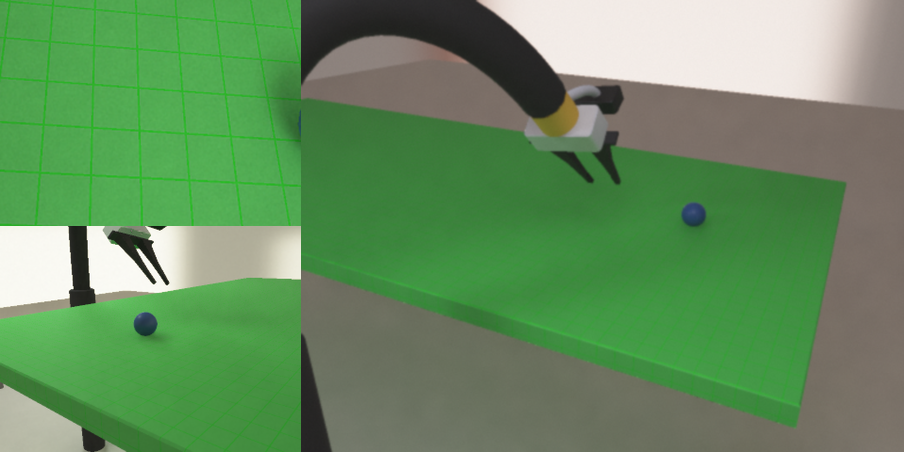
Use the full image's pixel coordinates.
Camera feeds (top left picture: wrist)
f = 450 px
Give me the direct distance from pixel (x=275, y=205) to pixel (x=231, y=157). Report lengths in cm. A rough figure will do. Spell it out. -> Three centimetres
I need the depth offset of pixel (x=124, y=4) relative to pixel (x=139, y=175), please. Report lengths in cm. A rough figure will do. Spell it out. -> Four centimetres
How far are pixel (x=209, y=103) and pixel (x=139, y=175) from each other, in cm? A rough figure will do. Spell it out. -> Five centimetres
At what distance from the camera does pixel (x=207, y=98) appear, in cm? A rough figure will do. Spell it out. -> Twenty-two centimetres
